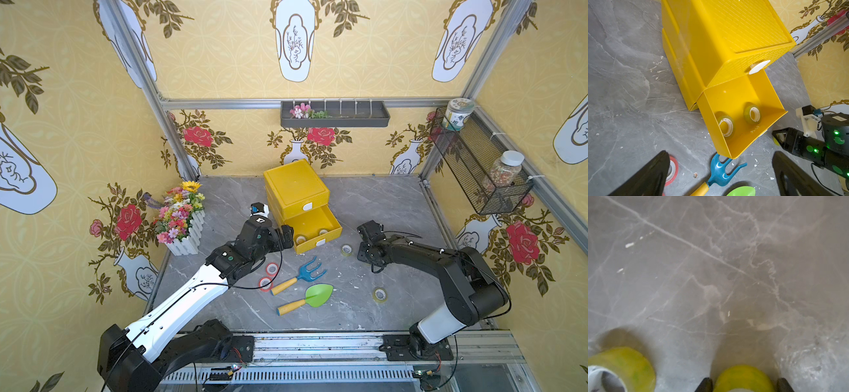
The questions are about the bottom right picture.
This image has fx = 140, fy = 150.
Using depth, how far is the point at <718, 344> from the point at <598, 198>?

0.123m.

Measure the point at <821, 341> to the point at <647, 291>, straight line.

0.122m.

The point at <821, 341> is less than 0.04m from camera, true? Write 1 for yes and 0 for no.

0

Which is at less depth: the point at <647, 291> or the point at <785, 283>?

The point at <785, 283>.

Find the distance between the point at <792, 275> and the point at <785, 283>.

0.006m.

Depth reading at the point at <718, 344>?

0.098m.

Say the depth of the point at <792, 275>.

0.087m.

